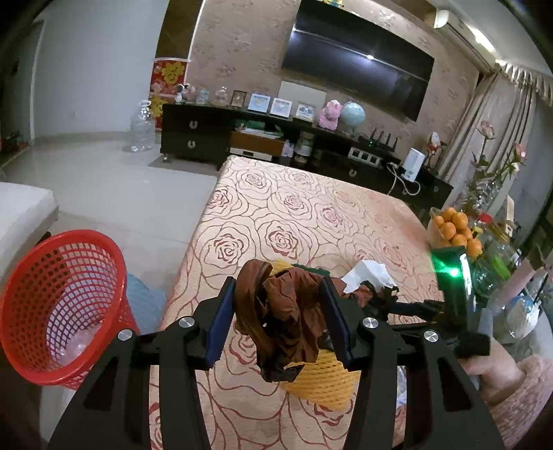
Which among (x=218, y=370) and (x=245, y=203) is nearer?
(x=218, y=370)

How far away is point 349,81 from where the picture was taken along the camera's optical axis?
128.6 cm

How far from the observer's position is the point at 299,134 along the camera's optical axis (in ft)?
4.761

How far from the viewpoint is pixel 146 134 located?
141.3 centimetres

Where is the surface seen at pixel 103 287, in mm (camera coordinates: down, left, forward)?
(81, 246, 222)

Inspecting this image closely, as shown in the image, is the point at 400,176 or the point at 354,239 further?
the point at 400,176

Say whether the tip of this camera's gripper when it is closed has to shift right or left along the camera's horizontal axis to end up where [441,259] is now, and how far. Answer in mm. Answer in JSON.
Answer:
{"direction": "right", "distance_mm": 149}

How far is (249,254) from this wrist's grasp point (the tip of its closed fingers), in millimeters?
207

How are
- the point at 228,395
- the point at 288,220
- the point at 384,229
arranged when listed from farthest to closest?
the point at 384,229, the point at 288,220, the point at 228,395

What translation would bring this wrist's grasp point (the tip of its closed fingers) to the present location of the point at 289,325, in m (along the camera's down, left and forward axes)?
(0.014, -0.007, -0.028)

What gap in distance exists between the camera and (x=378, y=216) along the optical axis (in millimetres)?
564

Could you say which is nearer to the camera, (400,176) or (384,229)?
(384,229)

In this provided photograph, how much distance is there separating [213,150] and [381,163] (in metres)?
1.183

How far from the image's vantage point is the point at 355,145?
1.291 meters

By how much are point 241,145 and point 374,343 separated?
146.6cm

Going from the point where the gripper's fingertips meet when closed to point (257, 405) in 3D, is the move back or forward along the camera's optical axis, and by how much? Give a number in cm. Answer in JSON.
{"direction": "forward", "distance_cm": 3.2}

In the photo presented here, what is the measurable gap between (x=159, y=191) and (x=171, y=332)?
48.47 inches

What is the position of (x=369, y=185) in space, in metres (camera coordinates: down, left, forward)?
(-0.326, -0.672, 1.417)

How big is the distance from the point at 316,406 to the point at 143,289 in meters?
0.353

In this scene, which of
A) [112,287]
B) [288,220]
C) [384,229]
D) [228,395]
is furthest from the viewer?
[384,229]

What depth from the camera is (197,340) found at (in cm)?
6.8

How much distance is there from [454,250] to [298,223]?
0.315m

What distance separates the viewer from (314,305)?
0.374 feet

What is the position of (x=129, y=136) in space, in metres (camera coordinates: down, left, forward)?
(-0.917, 1.436, 1.576)

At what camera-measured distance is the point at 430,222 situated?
0.505 m

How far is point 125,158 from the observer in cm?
131.1

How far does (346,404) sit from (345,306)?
190 millimetres
